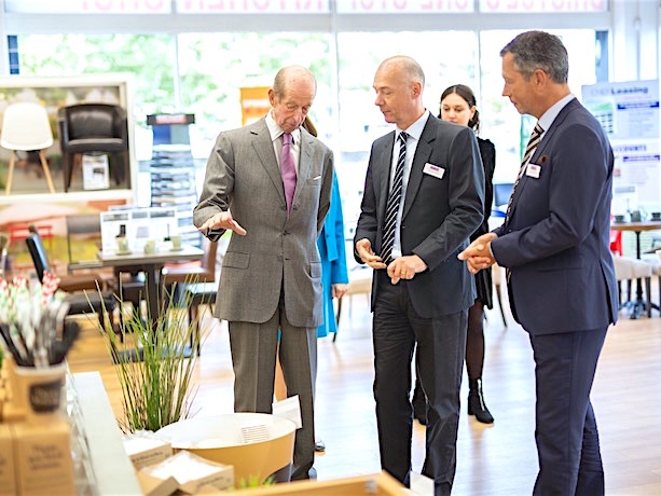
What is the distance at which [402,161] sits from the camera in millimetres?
3568

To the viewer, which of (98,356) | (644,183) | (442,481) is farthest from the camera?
(644,183)

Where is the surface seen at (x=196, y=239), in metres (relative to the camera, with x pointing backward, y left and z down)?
(-10.05, 1.49, -0.09)

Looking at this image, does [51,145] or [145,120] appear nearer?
[51,145]

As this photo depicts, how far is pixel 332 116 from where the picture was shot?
36.3ft

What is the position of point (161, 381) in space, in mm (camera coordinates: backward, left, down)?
(-2760, 519, 408)

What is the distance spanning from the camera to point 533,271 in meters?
3.04

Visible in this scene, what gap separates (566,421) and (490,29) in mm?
9121

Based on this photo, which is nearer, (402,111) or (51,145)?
(402,111)

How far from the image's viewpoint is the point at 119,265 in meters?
7.01

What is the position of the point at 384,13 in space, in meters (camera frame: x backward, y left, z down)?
(-10.96, -0.65, -2.85)

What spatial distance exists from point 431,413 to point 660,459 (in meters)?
1.43

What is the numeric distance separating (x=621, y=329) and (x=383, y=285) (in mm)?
4591

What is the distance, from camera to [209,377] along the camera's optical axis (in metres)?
6.42

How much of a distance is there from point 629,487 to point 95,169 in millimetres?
5952

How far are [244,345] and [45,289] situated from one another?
6.09 ft

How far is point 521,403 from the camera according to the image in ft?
17.7

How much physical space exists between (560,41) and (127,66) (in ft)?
26.6

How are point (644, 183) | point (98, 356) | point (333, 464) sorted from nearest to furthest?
1. point (333, 464)
2. point (98, 356)
3. point (644, 183)

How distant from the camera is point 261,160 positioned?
3.55m

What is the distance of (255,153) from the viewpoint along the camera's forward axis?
3.56 metres

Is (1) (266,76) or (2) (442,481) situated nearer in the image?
(2) (442,481)

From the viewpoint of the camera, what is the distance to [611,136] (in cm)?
969
